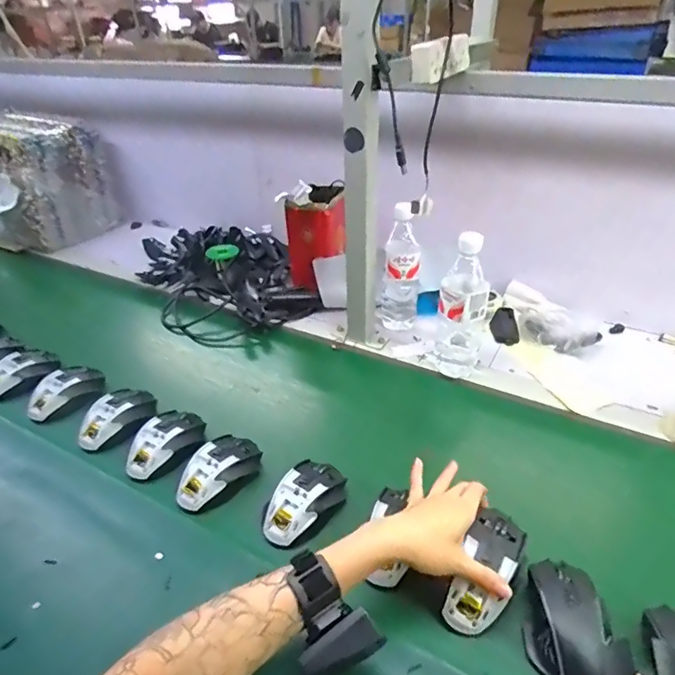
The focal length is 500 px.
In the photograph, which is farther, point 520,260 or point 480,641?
point 520,260

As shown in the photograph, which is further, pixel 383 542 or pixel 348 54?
pixel 348 54

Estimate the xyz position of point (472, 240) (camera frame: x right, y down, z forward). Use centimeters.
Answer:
(18.6, -13.3, 68.5)

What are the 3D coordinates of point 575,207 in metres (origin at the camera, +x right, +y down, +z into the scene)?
(0.414, -0.226, 0.866)

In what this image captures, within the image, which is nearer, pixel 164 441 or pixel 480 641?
pixel 480 641

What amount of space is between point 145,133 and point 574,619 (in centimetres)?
133.1

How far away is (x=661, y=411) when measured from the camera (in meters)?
0.71

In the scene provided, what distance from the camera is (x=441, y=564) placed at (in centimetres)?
45.5

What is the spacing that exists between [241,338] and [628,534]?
2.362ft

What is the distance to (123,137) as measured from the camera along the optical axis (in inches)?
49.98

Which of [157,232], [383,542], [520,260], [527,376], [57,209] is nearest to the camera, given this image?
[383,542]

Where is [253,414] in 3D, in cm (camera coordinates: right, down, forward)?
(-13.1, 12.1, 77.8)

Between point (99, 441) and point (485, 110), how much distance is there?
754mm

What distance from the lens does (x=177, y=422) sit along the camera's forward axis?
0.69 meters

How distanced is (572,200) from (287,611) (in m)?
0.79

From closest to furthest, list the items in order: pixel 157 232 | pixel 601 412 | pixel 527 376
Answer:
pixel 601 412 → pixel 527 376 → pixel 157 232

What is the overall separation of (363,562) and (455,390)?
48.0 centimetres

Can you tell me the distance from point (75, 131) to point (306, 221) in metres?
0.68

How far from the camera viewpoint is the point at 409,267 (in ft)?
2.74

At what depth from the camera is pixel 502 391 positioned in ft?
2.53

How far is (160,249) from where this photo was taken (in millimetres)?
1230

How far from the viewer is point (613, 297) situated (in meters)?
0.90

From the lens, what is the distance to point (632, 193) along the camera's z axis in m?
0.83
